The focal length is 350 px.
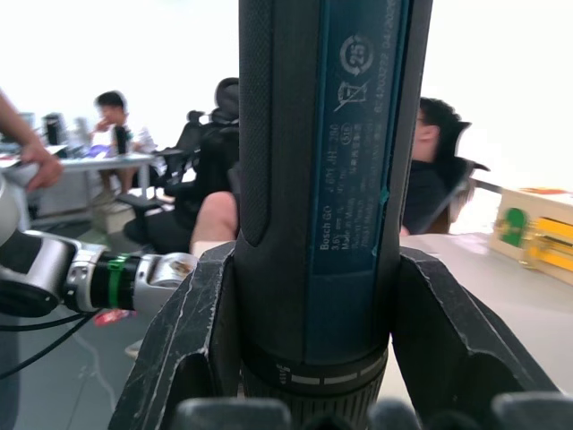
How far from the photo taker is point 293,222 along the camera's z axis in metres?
0.065

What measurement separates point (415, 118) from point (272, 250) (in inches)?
1.42

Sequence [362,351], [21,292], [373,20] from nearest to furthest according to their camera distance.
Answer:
[373,20] < [362,351] < [21,292]

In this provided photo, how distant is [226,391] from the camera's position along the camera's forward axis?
0.063 m

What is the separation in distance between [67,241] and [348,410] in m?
0.358

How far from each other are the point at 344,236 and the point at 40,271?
1.125ft

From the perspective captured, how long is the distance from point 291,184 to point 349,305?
28mm

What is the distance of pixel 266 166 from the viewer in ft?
0.210

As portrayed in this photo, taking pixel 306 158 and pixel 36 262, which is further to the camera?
pixel 36 262

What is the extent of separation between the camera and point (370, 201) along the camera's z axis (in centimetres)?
6.5

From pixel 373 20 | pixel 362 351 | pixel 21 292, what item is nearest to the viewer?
pixel 373 20

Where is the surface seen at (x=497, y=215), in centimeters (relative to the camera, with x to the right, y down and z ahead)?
(43.0, 0.6, 71.6)

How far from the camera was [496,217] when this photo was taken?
2.355 feet

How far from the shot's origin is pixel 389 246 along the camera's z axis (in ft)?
0.233

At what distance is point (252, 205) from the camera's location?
0.224ft

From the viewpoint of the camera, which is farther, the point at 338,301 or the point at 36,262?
the point at 36,262

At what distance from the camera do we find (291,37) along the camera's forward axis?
5.7 centimetres

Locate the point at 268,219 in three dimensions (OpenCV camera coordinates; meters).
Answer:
(-0.004, 0.001, 0.067)

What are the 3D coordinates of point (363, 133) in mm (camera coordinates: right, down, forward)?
(13, -14, 61)

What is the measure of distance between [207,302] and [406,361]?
4.5 cm

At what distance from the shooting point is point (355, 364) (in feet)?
0.255

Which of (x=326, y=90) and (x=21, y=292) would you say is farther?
(x=21, y=292)
